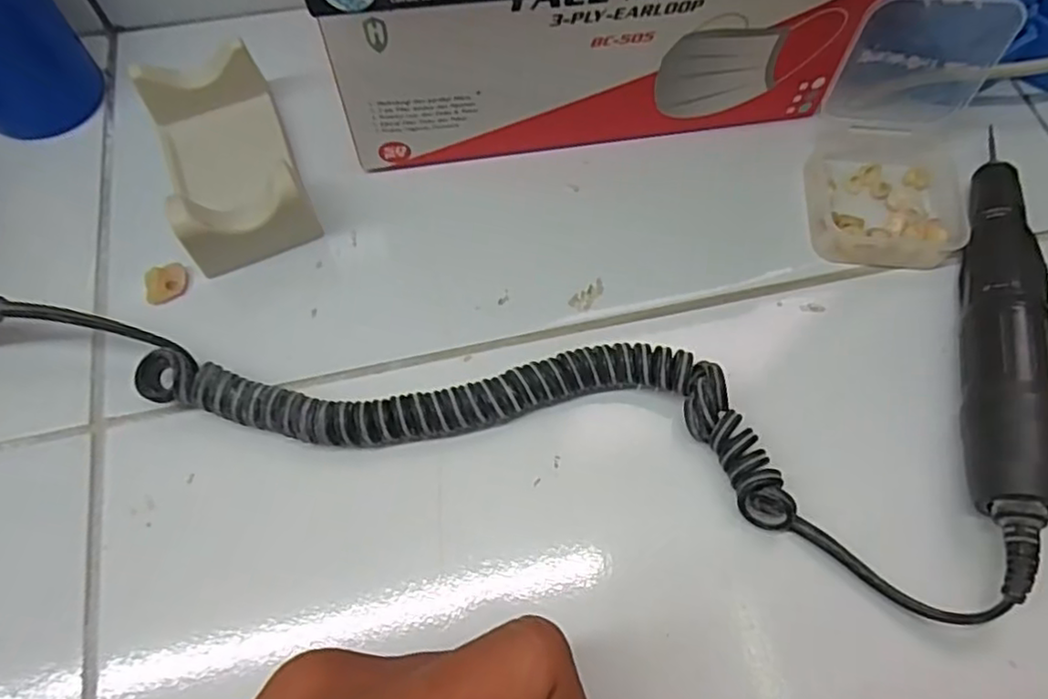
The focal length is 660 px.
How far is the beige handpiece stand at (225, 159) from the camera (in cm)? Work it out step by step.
Endpoints: (147, 64), (227, 274)
Real size ≈ 8.6 cm
Size in pixels = √((227 - 147)² + (274 - 64)²) = 225 px
Distance = focal length × real size / size in pixels = 660 × 8.6 / 225 = 25.2 cm
